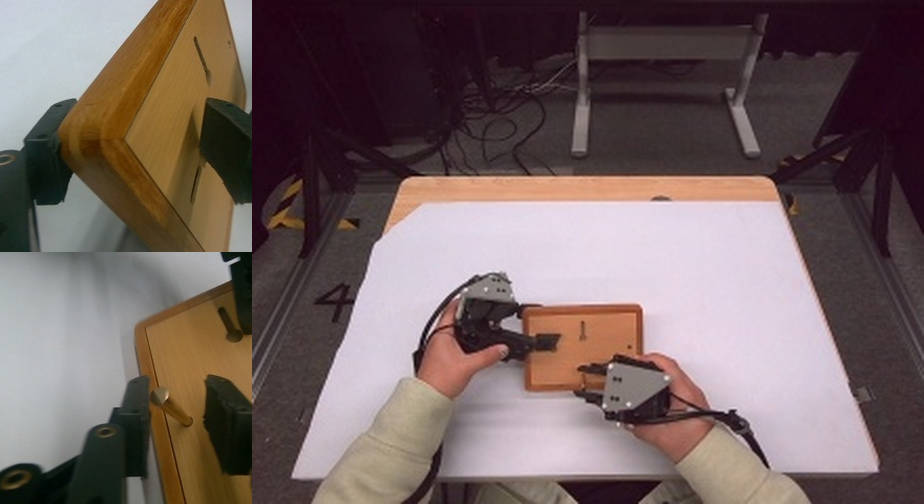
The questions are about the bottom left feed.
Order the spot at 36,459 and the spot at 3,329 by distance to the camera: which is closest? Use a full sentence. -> The nearer to the camera, of the spot at 36,459 and the spot at 3,329, is the spot at 36,459.
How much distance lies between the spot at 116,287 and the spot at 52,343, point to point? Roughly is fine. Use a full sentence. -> The spot at 52,343 lies at a distance from the spot at 116,287 of about 9 centimeters.
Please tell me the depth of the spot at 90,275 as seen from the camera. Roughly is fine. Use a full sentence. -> The z-distance from the camera to the spot at 90,275 is 22 centimeters.
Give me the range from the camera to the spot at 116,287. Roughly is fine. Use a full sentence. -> The spot at 116,287 has a depth from the camera of 22 centimeters.
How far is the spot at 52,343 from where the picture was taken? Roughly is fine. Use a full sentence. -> The spot at 52,343 is at a depth of 16 centimeters.
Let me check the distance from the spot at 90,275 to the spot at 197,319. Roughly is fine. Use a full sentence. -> Going straight from the spot at 90,275 to the spot at 197,319 covers 12 centimeters.
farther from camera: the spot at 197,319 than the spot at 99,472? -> yes
